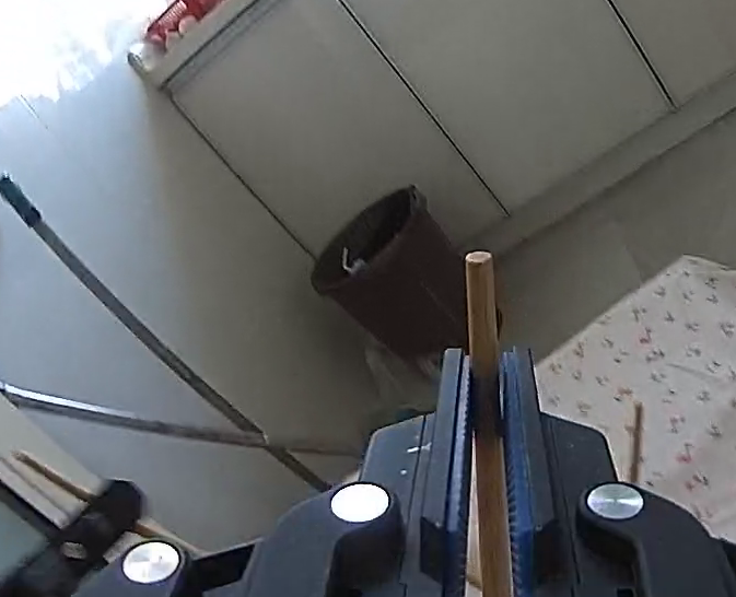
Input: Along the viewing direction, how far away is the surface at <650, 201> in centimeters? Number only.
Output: 120.7
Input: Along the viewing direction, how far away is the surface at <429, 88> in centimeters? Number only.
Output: 122.4
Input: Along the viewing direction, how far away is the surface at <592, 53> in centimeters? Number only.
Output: 114.7
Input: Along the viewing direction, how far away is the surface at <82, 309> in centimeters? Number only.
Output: 87.4
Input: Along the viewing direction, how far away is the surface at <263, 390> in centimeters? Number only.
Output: 111.4
